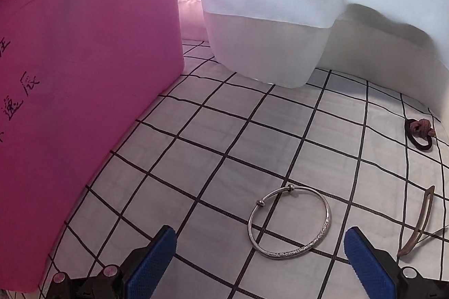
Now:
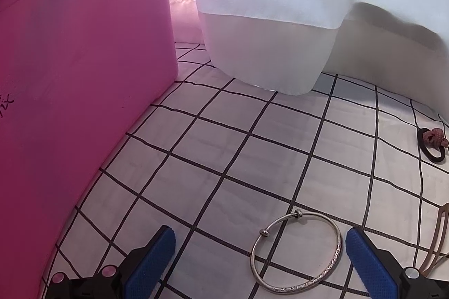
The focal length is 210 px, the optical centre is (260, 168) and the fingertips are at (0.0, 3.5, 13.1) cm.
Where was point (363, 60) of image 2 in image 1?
[354, 57]
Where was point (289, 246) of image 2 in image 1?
[282, 216]
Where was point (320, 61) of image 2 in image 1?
[314, 58]
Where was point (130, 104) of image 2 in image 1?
[141, 94]
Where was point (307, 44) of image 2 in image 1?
[302, 43]
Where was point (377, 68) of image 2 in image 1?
[368, 65]
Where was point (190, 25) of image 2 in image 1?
[195, 24]
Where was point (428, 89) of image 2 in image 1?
[418, 84]
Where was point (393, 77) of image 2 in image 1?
[383, 73]
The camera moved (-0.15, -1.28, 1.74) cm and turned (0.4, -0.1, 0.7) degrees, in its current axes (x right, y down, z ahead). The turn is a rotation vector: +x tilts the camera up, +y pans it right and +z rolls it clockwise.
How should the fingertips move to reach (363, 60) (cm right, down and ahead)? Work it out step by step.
Same point in image 1: (354, 57)
Lens distortion: large, but it has little effect on this depth
Without the rotation = (354, 57) rotated by (-0.4, 0.1, -0.7) degrees = (353, 58)
Shift in x = 353 − 363 = -10 px
Pixels from centre = 353 − 260 = 93 px
Depth = (focal length × move right − pixels from centre × move ahead) / shift = (210 × (-0.15) − 93 × 1.74) / (-10) = (-31.5 − 161.82) / (-10) = -193.32 / (-10) = 19.3 cm
Right of the camera ≈ 11.5 cm
Down from the camera ≈ -12.1 cm
From the fingertips = (right, down, depth) − fingertips = (11.5, -12.1, 19.3) − (0.0, 3.5, 13.1) = (11.5, -15.6, 6.2) cm
If I closed now, would that point be between the fingertips? no
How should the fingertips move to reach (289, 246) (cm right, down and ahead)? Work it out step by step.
Same point in image 1: (282, 216)
Lens distortion: too large to triangulate
Depth by eye ≈ 11.1 cm
Right of the camera ≈ 1.6 cm
Down from the camera ≈ 4.4 cm
From the fingertips = (right, down, depth) − fingertips = (1.6, 4.4, 11.1) − (0.0, 3.5, 13.1) = (1.6, 0.9, -2.0) cm
If I closed now, would that point be between the fingertips? yes
